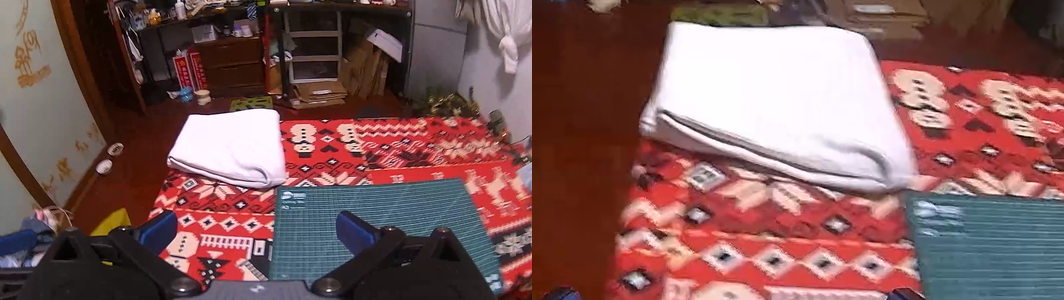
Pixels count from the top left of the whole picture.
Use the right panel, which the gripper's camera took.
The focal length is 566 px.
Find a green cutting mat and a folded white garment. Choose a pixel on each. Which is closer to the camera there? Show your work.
Green cutting mat: at (1024, 266), depth ≈ 47.7 cm
Folded white garment: at (781, 104), depth ≈ 58.9 cm
Depths: 47.7 < 58.9
Answer: green cutting mat
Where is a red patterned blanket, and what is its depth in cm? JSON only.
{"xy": [736, 242], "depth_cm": 49.5}
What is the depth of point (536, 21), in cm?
186.8
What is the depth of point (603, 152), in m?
1.346
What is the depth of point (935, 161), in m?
0.592
